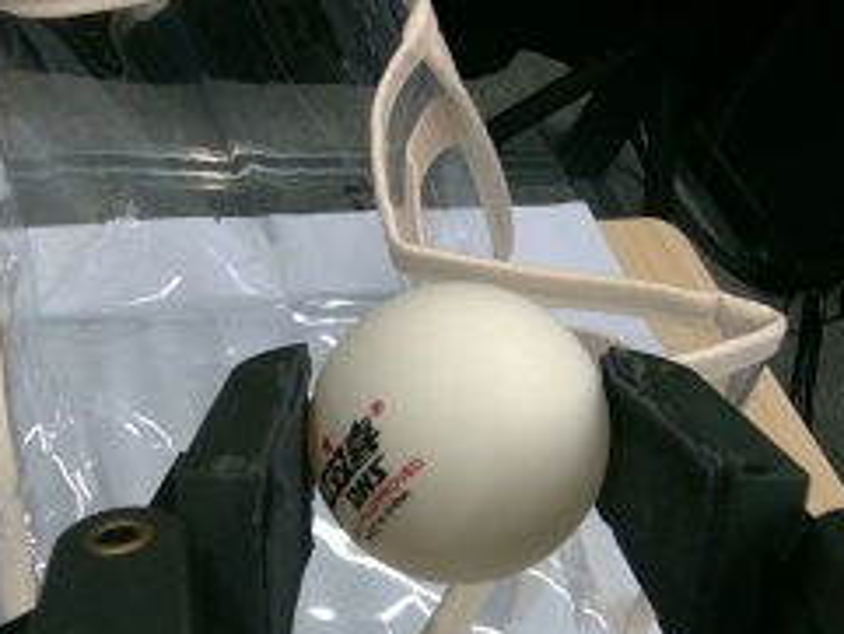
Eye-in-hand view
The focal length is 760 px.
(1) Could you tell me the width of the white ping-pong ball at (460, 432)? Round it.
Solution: Roughly 4 cm
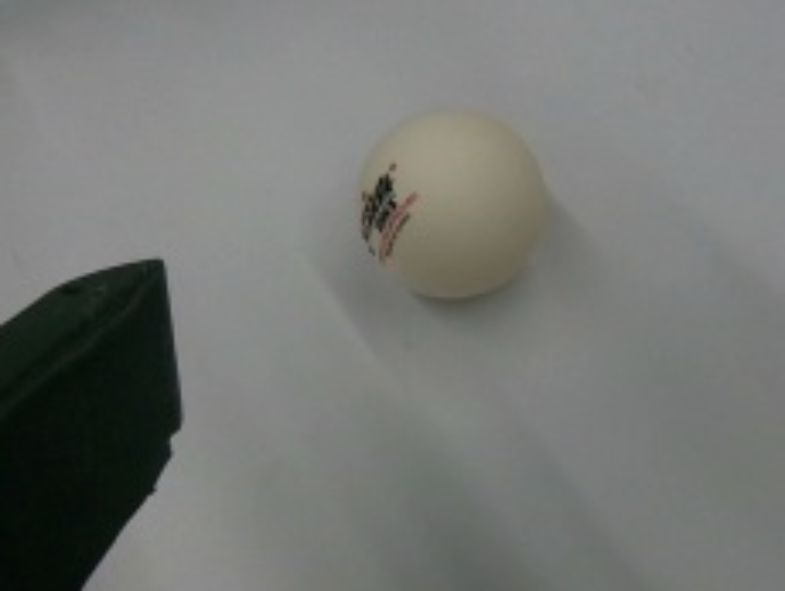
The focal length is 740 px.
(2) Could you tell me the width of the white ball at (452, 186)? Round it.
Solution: Roughly 4 cm
